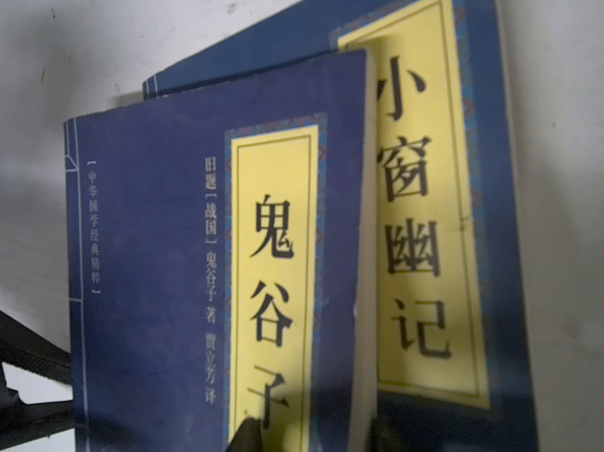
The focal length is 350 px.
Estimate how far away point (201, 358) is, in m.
0.112
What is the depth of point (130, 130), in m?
0.126
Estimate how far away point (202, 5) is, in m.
0.134
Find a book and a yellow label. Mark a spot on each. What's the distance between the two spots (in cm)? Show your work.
Book: pixel (221, 190), depth ≈ 10.6 cm
Yellow label: pixel (429, 351), depth ≈ 8.8 cm
Difference in the image plane ≈ 6.9 cm
Depth difference = 10.6 - 8.8 = 1.8 cm
Distance = √(difference in the image plane² + depth difference²) = √(6.9² + 1.8²) = 7.1 cm
